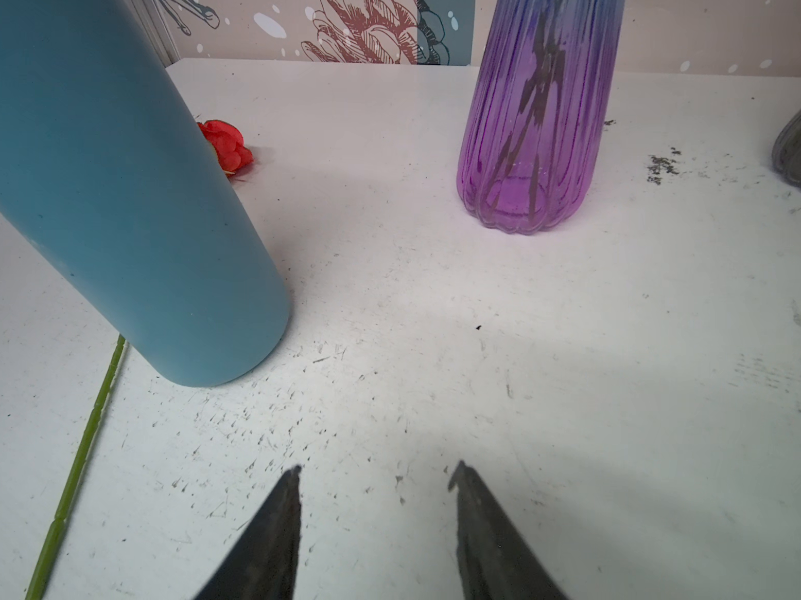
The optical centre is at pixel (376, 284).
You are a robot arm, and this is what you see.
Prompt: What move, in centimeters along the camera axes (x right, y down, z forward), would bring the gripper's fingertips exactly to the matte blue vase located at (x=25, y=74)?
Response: (-10.9, -11.2, 1.3)

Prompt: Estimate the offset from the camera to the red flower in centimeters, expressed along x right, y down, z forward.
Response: (-16.9, -15.2, 37.0)

